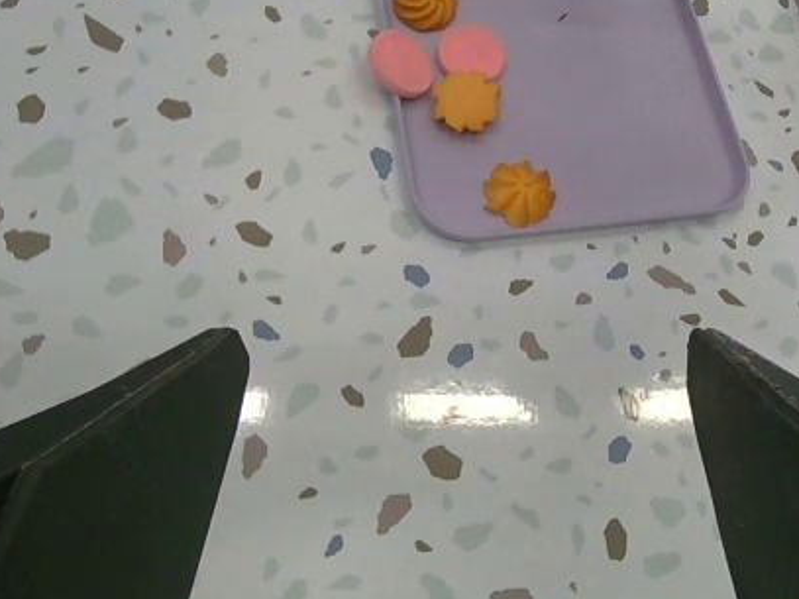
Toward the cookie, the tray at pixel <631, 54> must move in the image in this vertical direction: down.
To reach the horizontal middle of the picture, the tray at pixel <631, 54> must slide left.
